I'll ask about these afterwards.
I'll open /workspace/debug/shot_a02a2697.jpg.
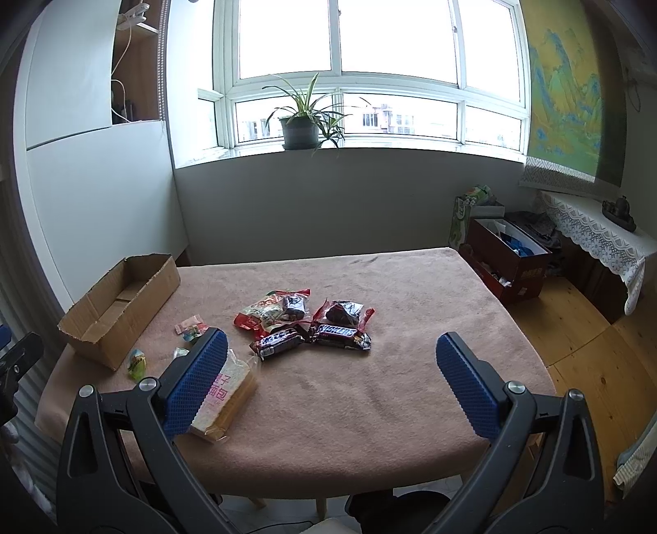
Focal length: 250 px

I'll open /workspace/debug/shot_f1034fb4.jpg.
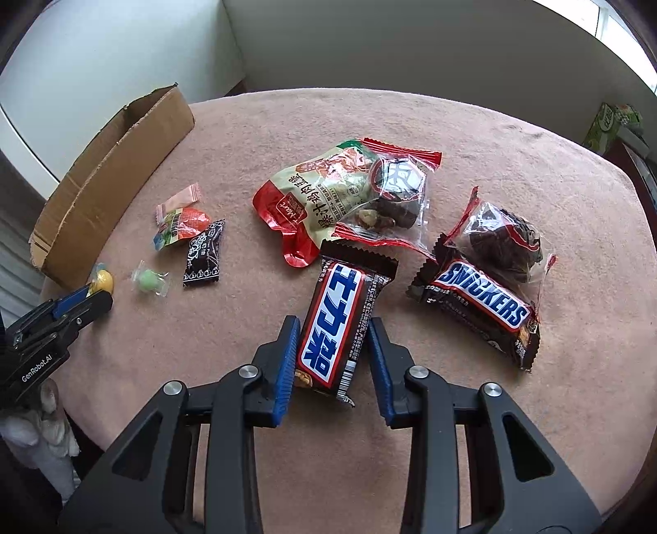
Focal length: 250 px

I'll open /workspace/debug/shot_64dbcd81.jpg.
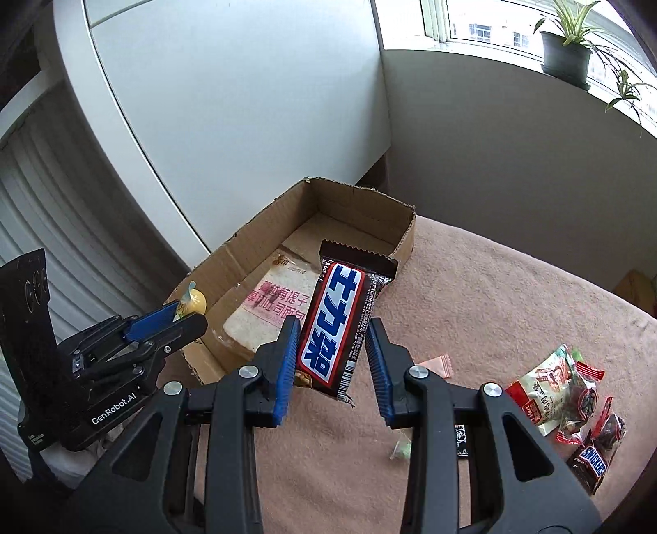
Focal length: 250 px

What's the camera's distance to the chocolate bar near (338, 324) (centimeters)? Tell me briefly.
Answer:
Looks like 10.8 cm.
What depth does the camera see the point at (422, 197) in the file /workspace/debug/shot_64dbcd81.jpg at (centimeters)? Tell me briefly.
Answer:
Roughly 80.6 cm.
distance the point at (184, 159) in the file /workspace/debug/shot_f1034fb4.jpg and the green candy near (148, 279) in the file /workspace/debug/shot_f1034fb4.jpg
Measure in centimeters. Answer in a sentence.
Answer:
They're about 14.4 cm apart.
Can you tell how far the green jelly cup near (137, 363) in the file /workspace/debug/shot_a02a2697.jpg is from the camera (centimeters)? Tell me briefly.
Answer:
Roughly 25.8 cm.
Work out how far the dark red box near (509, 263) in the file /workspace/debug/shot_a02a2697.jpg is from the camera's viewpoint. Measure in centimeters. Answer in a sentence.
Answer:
I'd say 66.2 cm.
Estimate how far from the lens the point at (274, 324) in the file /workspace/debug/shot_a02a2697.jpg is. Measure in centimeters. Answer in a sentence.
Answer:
I'd say 36.3 cm.
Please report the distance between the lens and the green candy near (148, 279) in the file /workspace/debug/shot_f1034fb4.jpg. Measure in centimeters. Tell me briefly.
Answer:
Maybe 14.8 cm.
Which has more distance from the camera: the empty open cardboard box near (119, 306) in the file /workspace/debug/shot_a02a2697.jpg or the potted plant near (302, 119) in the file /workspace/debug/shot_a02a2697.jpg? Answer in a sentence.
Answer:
The potted plant sits farther back.
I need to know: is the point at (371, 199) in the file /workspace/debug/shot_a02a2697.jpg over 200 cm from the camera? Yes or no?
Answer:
no
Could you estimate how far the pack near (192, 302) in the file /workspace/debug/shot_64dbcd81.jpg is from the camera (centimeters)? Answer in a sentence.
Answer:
It's roughly 16.2 cm from the lens.
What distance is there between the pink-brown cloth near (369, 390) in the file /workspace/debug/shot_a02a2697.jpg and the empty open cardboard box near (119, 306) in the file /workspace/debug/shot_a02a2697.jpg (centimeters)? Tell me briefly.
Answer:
Approximately 50.9 cm.
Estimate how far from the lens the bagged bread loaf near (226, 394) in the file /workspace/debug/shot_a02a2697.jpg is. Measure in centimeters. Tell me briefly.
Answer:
Maybe 21.8 cm.
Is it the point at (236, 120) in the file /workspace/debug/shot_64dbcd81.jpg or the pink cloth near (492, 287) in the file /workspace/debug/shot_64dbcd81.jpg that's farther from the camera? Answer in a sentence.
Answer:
The farther one is the point at (236, 120) in the file /workspace/debug/shot_64dbcd81.jpg.
